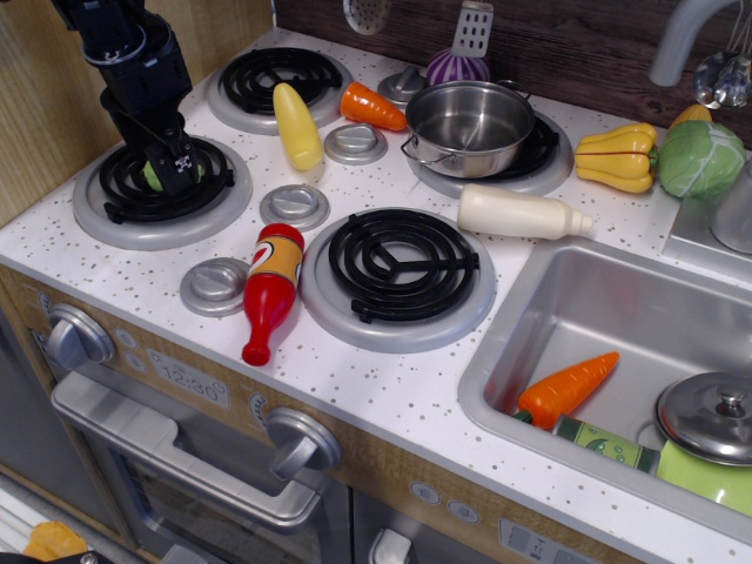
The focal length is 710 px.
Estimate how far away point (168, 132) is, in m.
0.458
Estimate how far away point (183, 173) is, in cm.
50.6
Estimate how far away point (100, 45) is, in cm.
43.2
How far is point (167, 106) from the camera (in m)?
0.473
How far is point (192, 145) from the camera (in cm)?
48.3
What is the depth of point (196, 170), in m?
0.503
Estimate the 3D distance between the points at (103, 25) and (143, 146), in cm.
13.0
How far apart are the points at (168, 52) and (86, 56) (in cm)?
5.0
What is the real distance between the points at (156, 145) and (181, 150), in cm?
1.6
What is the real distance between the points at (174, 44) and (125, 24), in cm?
3.7
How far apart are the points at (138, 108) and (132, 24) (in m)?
0.054
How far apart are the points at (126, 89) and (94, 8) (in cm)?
5.5
